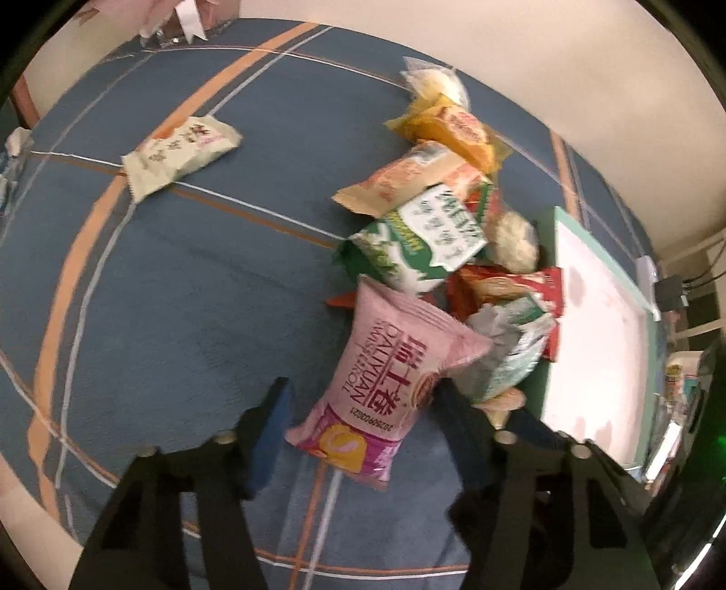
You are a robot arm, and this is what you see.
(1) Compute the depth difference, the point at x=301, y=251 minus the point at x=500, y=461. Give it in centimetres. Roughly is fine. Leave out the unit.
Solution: 10
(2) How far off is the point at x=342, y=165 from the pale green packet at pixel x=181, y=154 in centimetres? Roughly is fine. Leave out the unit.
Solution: 12
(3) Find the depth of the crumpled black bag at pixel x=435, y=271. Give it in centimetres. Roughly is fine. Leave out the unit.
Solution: not in the image
